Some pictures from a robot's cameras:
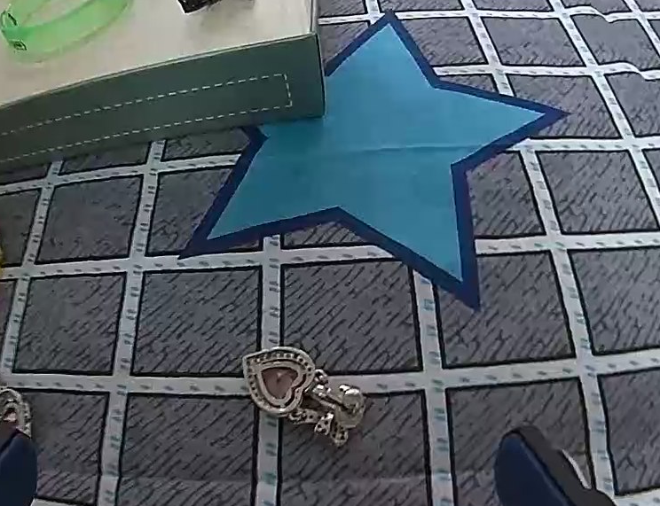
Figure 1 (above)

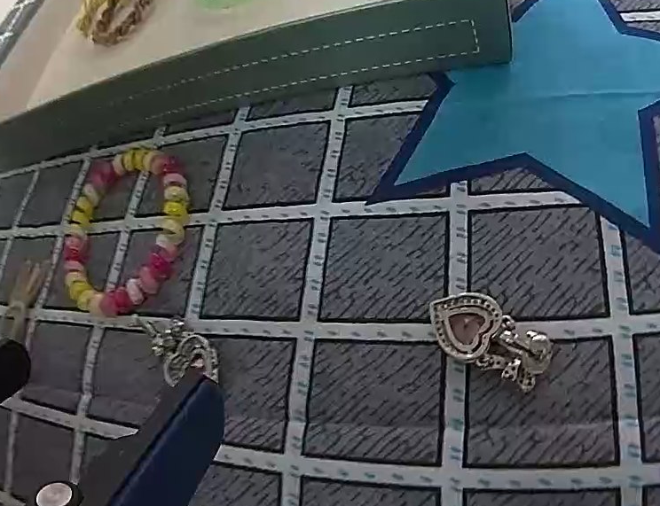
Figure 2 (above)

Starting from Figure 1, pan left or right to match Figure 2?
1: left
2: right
1: left

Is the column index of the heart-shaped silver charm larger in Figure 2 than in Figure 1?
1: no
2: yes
2: yes

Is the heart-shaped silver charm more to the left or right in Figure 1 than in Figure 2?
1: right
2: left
2: left

